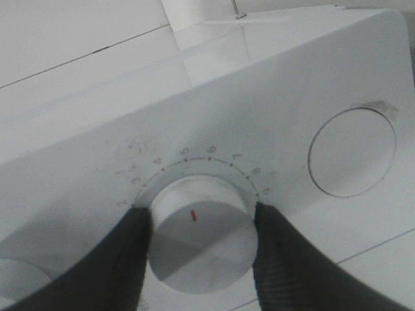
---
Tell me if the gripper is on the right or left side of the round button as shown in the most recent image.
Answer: left
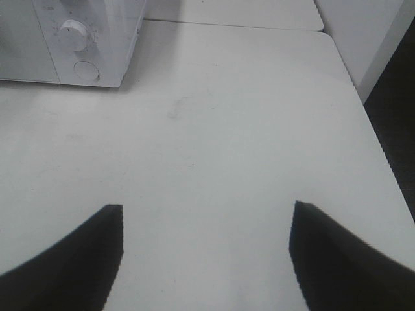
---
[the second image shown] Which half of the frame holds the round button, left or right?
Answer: left
